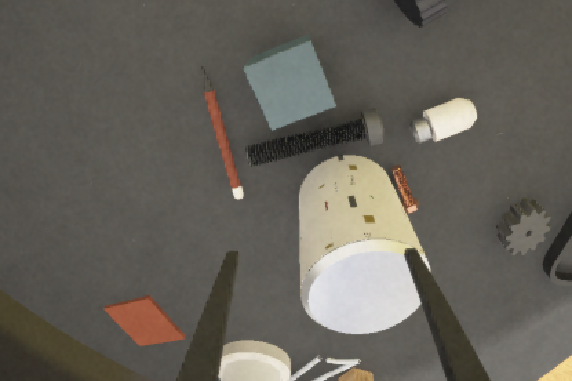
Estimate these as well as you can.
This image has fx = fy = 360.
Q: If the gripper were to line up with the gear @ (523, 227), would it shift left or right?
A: Right.
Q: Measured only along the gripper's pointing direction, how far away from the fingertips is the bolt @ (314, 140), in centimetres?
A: 12.4 cm.
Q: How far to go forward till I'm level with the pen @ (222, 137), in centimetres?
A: 13.6 cm.
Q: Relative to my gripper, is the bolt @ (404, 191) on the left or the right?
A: Right.
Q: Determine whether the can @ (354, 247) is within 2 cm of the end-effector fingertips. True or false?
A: False.
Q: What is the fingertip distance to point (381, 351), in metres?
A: 0.322 m.
